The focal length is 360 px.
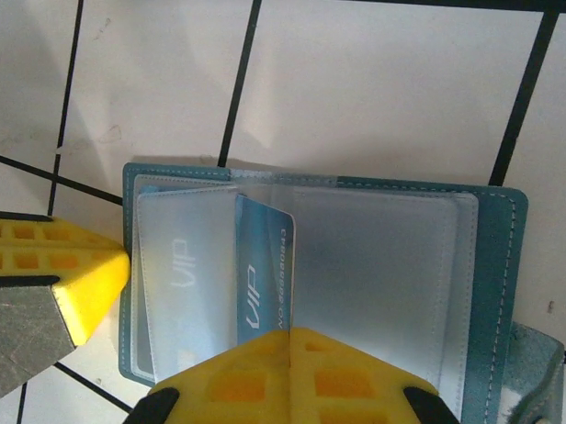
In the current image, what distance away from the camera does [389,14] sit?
12.5 centimetres

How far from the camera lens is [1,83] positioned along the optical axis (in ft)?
0.67

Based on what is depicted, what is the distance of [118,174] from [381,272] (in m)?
0.13

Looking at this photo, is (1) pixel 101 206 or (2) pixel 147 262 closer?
(2) pixel 147 262

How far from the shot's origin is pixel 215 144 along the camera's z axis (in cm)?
15.3

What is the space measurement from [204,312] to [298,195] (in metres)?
0.06

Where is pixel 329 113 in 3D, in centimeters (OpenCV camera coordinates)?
(1.7, -3.6, 13.4)

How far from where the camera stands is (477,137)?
11.6cm

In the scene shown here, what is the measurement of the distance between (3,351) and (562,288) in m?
0.19

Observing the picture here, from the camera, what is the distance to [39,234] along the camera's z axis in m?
0.15

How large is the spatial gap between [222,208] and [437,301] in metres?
0.08

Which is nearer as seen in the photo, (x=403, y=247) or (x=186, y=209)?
(x=403, y=247)

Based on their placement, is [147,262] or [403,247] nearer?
[403,247]

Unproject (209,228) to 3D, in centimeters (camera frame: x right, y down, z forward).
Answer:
(-2.9, 0.7, 14.5)

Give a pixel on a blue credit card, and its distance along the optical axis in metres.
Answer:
[262,287], 0.119 metres

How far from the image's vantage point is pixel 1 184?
0.684 ft

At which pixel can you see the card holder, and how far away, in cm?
[496, 267], 11.1 cm

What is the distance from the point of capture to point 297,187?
0.14m

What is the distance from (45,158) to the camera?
0.19 m
